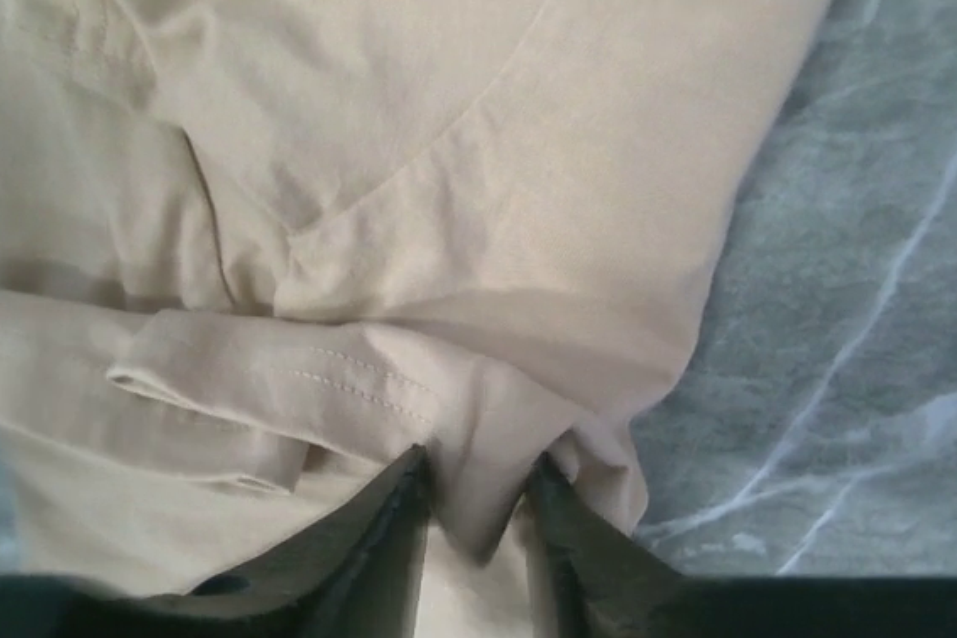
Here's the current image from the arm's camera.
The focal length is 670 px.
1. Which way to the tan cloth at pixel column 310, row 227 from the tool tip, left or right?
I'm going with left.
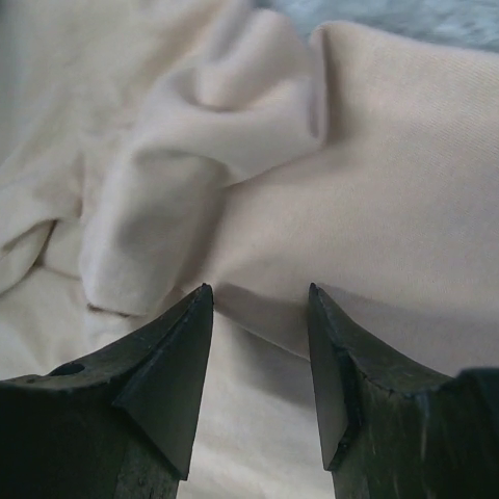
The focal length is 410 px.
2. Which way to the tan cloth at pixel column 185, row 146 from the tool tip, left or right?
I'm going with left.
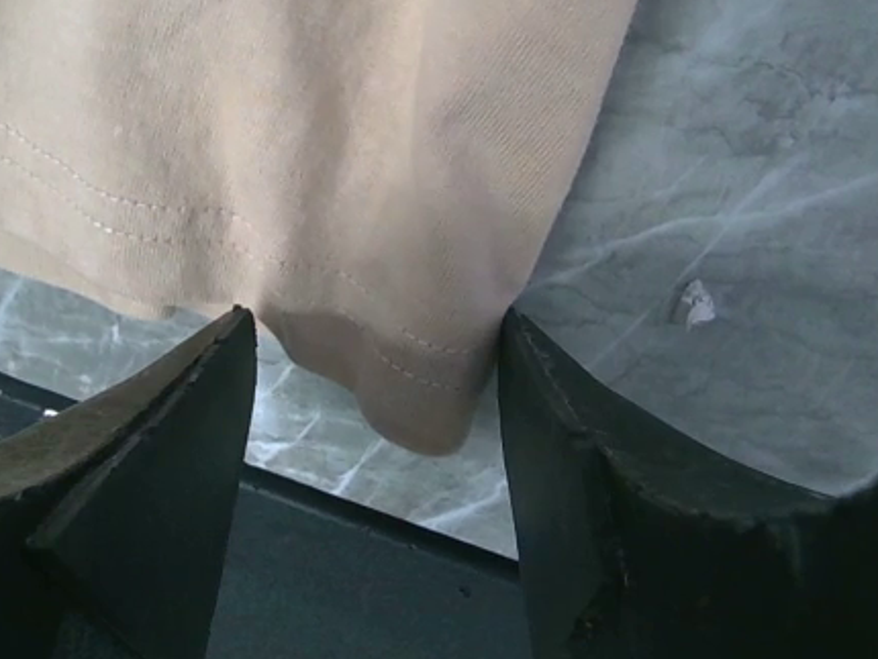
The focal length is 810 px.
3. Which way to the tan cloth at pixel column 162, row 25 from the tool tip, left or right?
I'm going with left.
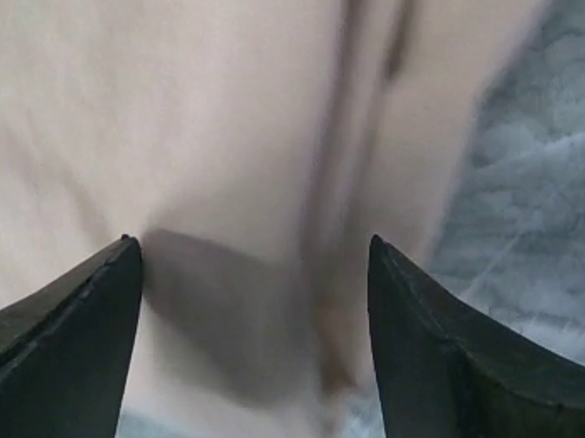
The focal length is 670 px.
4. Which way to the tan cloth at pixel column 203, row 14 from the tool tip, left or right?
I'm going with left.
